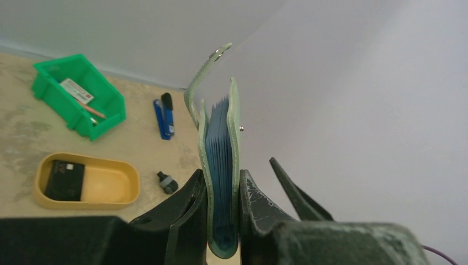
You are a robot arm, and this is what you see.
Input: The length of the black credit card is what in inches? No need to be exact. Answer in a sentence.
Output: The maximum extent of the black credit card is roughly 3 inches.
